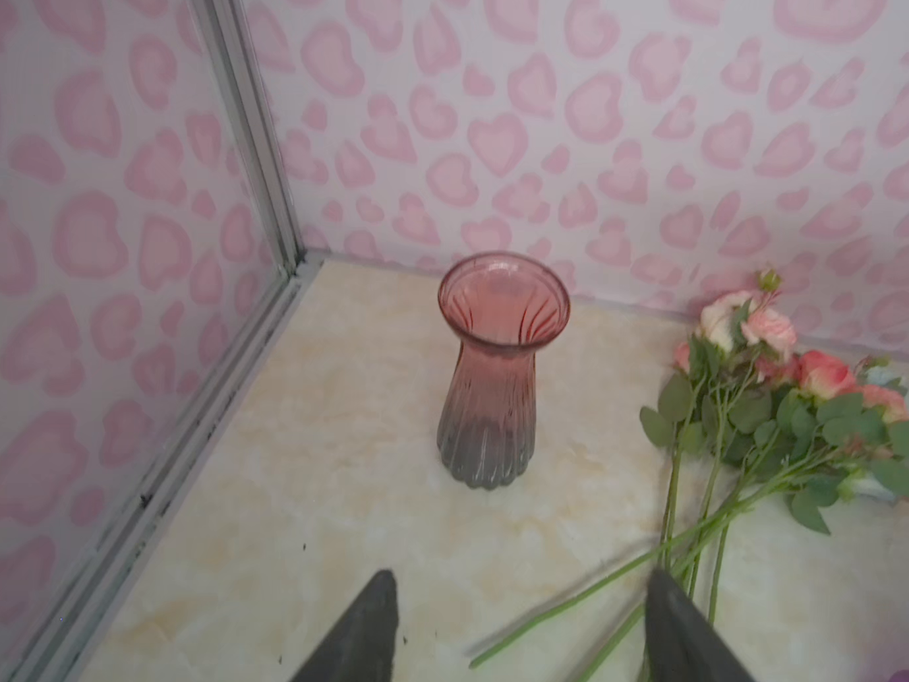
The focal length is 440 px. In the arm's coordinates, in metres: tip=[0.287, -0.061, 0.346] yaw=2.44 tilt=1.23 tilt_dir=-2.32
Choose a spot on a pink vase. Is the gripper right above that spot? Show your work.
Pink vase: pixel (492, 431)
Going straight down, the gripper lands: below the image
Offset right in the image ≈ 0.015 m
Offset up in the image ≈ 0.191 m
Image right, in the arm's axes = (cos(yaw), sin(yaw)) = (cos(2.44), sin(2.44)) = (-0.764, 0.645)
Image up, in the arm's axes = (-sin(yaw), cos(yaw)) = (-0.645, -0.764)
Move = offset right × image right + offset up × image up = 0.015 × (-0.764, 0.645) + 0.191 × (-0.645, -0.764) = (-0.135, -0.136) m
New position = tip + move = (0.287, -0.061) + (-0.135, -0.136) = (0.152, -0.197) m
Distance to move = √((-0.135)² + (-0.136)²) = 0.192 m
Lined up (within 0.02 m)? 0.192 ≥ 0.02, so no
